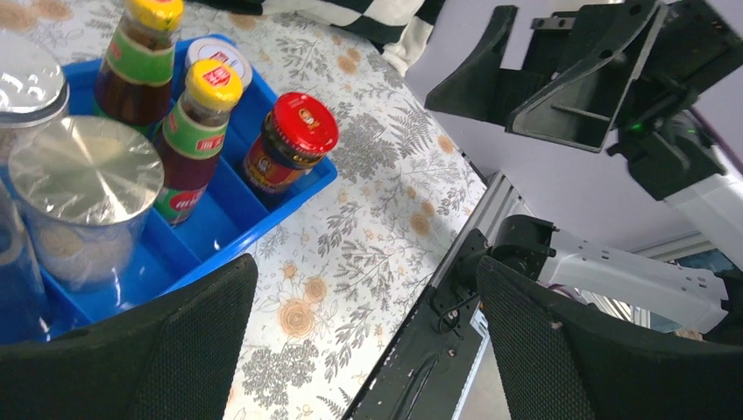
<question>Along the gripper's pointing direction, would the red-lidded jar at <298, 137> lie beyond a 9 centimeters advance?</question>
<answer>yep</answer>
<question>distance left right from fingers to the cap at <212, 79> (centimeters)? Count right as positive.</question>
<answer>-9.8</answer>
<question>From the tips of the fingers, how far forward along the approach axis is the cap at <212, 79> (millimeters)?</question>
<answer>132</answer>
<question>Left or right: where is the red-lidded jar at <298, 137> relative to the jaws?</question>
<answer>left</answer>
